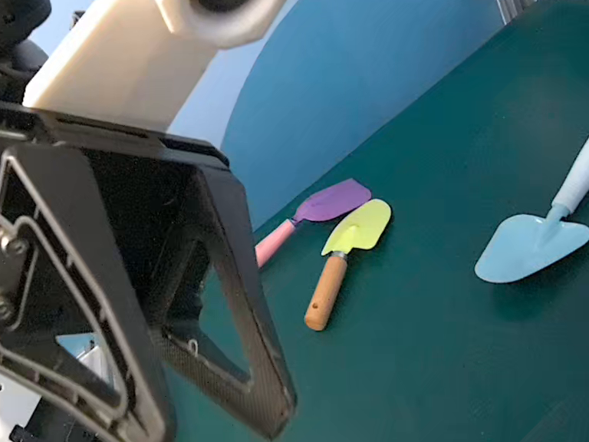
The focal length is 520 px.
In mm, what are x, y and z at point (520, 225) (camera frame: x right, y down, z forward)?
(195, 5, 508)

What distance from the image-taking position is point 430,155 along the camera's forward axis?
67.9 centimetres

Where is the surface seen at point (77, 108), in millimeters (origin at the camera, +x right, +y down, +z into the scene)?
(-68, -33, 153)

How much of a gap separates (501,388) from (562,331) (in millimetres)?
61

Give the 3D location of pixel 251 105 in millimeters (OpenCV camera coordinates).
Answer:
(-69, -154, 753)

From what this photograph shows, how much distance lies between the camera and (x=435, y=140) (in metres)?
0.696

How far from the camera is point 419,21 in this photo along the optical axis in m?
0.802

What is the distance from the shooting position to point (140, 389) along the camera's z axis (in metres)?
0.126

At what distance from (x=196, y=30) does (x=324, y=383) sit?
1.338 ft

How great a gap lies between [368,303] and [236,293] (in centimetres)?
39.5

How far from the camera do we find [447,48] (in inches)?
32.58

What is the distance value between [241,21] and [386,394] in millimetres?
377

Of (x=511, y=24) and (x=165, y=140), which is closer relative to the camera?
(x=165, y=140)

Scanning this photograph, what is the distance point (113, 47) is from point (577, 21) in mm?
721

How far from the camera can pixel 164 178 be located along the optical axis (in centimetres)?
17.0

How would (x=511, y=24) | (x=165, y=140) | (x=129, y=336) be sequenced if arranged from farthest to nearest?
(x=511, y=24), (x=165, y=140), (x=129, y=336)

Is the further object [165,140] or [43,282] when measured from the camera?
[165,140]

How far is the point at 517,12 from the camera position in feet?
2.698

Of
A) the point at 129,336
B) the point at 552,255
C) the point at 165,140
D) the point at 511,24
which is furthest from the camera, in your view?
the point at 511,24

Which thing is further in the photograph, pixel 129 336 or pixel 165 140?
pixel 165 140

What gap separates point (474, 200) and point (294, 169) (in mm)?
295

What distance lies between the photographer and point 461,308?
0.487 metres

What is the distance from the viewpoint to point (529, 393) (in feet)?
1.325
